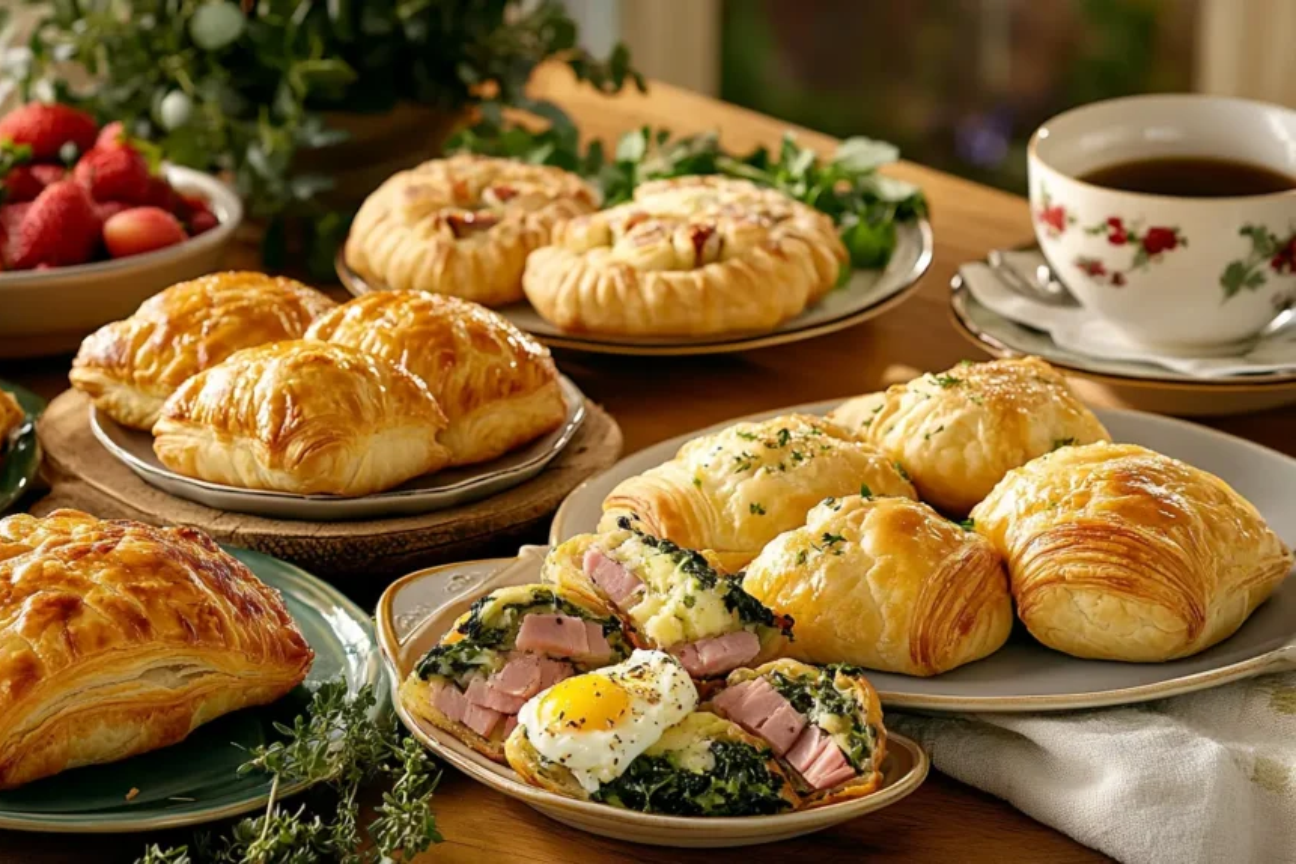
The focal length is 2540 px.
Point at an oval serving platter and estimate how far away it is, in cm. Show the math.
Location: (804, 325)
Edge pixels: (351, 292), (906, 292)
Apparent size = 906 - 351 = 555 px
True size ≈ 22.8 cm
Distance = focal length × true size / apparent size = 2540 × 22.8 / 555 = 104.3 cm
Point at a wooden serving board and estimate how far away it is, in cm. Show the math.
Location: (324, 542)
Edge pixels: (51, 491), (610, 464)
Apparent size = √((610 - 51)² + (491 - 464)²) = 560 px
True size ≈ 19.6 cm
Distance = focal length × true size / apparent size = 2540 × 19.6 / 560 = 88.9 cm
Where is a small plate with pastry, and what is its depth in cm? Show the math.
Location: (635, 702)
Edge pixels: (377, 622), (917, 784)
Apparent size = √((917 - 377)² + (784 - 622)²) = 564 px
True size ≈ 15.9 cm
Distance = focal length × true size / apparent size = 2540 × 15.9 / 564 = 71.6 cm
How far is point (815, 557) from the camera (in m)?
0.773
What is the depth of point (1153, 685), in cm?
75.2
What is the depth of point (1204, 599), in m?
0.763
